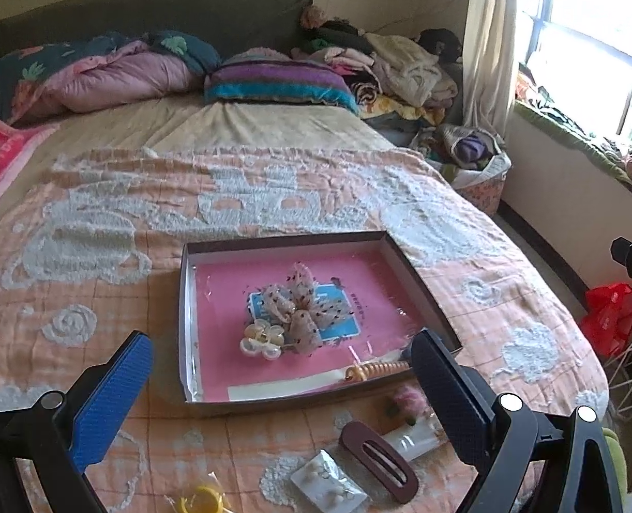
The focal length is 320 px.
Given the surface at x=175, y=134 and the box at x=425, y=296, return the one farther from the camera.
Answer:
The surface at x=175, y=134
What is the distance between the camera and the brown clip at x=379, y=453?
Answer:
About 0.25 meters
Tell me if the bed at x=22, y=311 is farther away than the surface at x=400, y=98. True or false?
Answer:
False
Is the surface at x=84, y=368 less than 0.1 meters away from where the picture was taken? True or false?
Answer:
False
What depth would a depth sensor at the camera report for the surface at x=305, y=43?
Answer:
About 1.62 meters
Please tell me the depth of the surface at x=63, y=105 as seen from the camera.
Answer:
About 0.83 meters
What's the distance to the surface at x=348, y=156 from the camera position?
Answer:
About 0.77 meters
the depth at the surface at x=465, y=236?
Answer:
About 0.59 meters
